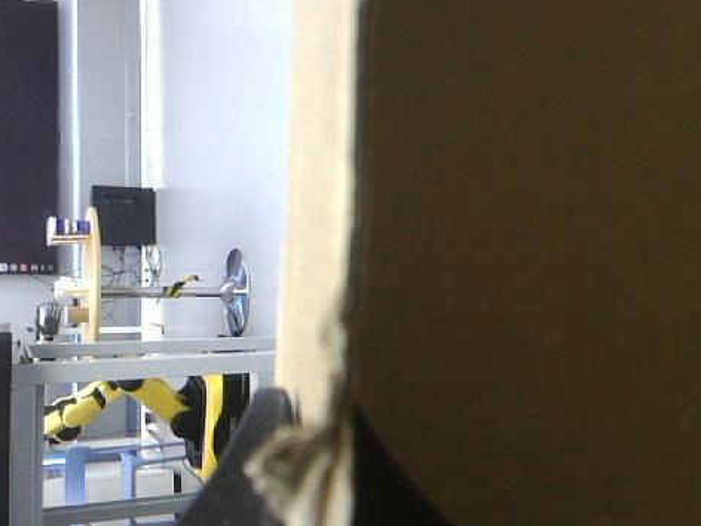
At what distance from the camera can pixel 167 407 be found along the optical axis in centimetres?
385.2

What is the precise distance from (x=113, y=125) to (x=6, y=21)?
3.314 feet

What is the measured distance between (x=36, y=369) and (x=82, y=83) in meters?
3.937

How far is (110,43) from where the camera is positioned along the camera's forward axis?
5.284m

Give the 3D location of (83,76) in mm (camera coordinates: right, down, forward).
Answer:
(-1949, -1367, 5251)

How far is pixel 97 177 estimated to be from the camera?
534.9 cm

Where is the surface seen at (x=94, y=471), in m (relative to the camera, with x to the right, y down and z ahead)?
(-1.704, 1.391, 4.826)

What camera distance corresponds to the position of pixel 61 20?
16.903 feet

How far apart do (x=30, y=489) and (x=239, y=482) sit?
2072 millimetres

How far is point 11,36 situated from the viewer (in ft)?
16.707

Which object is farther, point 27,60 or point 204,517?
point 27,60

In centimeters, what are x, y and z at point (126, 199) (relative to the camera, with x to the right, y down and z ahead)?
(-169.6, -48.0, 546.8)

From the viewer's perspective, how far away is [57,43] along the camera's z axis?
17.023ft

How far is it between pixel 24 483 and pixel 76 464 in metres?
3.173

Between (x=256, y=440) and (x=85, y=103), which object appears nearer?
(x=256, y=440)

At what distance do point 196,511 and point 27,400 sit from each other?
2.056 m

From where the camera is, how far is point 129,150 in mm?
5408

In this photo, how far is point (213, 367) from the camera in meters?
1.846

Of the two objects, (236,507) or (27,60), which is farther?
(27,60)

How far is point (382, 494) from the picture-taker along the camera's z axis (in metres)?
0.085

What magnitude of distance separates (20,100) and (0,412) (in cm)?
396.4
